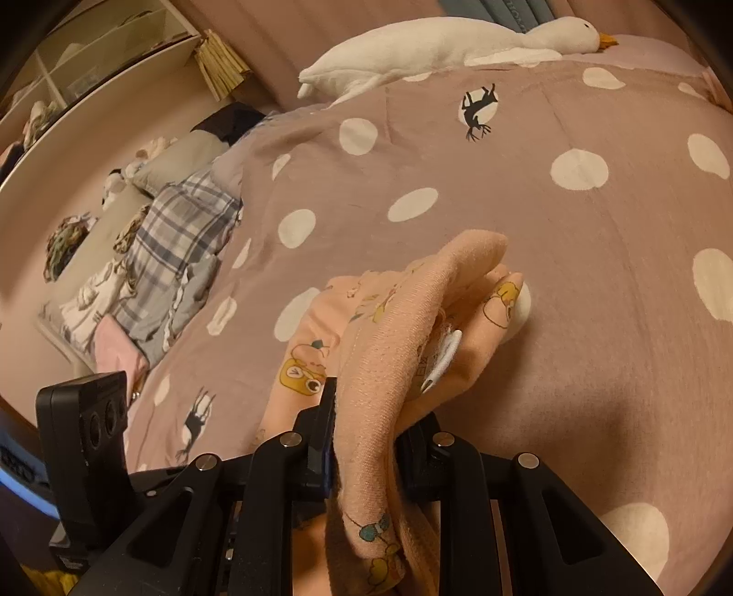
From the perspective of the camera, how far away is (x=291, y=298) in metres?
0.330

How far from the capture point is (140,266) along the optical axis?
0.609 metres

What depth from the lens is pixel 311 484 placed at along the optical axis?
6.7 cm

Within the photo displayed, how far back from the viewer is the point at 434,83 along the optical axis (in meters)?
0.326

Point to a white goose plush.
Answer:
[440, 46]

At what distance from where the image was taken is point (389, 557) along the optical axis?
0.063 meters

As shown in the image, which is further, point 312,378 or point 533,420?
point 312,378

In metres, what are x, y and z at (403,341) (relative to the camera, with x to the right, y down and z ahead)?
(0.010, 0.007, 0.077)

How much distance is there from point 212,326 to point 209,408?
6.81 inches

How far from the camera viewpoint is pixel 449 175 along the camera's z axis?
0.990 feet

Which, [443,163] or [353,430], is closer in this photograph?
[353,430]

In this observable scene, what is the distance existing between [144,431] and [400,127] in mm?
650

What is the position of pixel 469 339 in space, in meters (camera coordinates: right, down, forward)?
(0.039, 0.009, 0.101)

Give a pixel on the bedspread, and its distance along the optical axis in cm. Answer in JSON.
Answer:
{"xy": [550, 220], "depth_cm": 19.0}

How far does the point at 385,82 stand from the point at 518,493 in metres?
0.589

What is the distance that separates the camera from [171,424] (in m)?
0.311

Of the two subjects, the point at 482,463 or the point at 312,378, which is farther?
the point at 312,378

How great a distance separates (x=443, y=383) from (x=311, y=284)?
0.841ft

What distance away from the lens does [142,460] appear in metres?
0.300
